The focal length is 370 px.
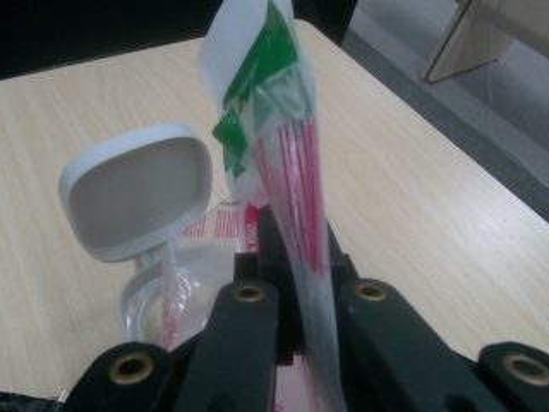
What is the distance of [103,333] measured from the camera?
27.7 centimetres

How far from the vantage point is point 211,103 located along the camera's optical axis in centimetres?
44.8

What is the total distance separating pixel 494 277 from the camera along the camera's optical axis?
1.219 feet

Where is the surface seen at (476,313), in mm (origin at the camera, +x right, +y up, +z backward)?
(180, -96, -345)

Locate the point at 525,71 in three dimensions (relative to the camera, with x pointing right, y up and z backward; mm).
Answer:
(1141, 614, -1760)

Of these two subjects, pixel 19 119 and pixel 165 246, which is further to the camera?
pixel 19 119

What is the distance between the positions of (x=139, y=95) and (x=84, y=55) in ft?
0.476

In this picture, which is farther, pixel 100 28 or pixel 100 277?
pixel 100 28

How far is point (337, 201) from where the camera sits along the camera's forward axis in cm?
39.3

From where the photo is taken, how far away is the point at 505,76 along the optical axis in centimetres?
170.6

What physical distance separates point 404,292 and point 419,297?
1.4 centimetres

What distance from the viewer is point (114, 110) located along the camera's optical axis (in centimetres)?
41.7

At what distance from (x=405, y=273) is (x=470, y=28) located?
55.82 inches

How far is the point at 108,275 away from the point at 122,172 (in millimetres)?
174

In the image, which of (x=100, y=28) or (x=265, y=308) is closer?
(x=265, y=308)

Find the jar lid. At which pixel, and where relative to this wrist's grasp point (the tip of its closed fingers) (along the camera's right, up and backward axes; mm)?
(138, 189), offset (-68, 14, -66)

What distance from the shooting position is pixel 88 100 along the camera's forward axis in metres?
0.420

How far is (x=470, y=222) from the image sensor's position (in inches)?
16.08
